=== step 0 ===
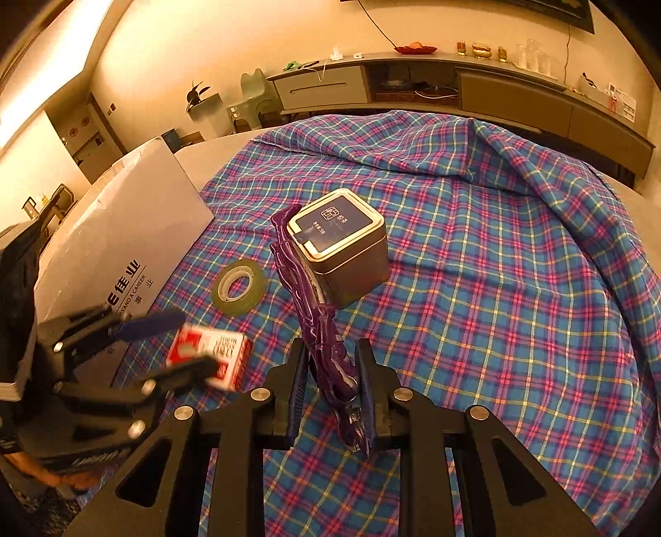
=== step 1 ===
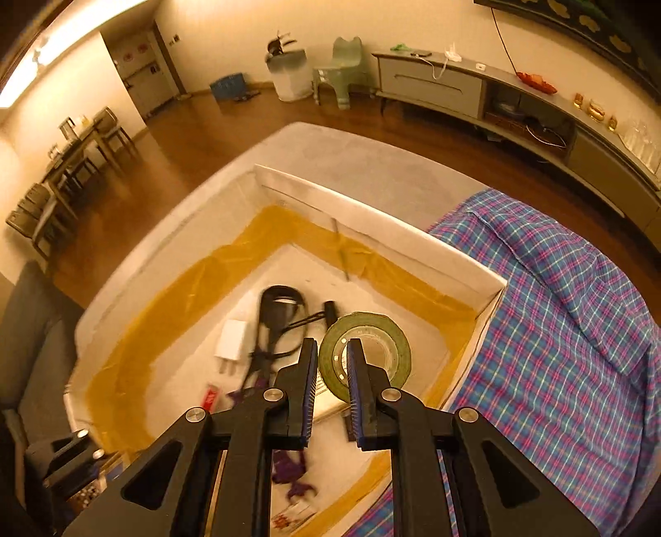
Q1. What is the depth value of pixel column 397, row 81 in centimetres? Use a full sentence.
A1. In this image, the depth of pixel column 397, row 81 is roughly 106 cm.

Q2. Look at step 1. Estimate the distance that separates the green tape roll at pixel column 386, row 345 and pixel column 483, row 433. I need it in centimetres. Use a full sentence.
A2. The green tape roll at pixel column 386, row 345 and pixel column 483, row 433 sit about 7 cm from each other.

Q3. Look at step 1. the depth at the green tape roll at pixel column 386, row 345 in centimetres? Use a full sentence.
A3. In camera coordinates, the green tape roll at pixel column 386, row 345 has a depth of 12 cm.

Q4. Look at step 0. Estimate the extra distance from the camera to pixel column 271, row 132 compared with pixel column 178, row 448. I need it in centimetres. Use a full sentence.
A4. Depth-wise, pixel column 271, row 132 exceeds pixel column 178, row 448 by 26 cm.

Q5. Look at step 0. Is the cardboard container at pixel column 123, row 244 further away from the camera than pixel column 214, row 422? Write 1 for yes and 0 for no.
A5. 1

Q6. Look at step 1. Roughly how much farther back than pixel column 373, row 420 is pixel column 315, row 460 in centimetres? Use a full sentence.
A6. The offset in depth of pixel column 315, row 460 relative to pixel column 373, row 420 is 11 cm.

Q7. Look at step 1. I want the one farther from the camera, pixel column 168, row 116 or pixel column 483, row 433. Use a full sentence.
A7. Comparing pixel column 483, row 433 and pixel column 168, row 116, the more distant object is pixel column 168, row 116.

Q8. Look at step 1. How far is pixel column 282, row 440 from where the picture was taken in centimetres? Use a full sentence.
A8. Pixel column 282, row 440 sits 6 cm from the camera.

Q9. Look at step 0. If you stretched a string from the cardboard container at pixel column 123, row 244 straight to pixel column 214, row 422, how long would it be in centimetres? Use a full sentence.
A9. The cardboard container at pixel column 123, row 244 and pixel column 214, row 422 sit about 20 cm from each other.

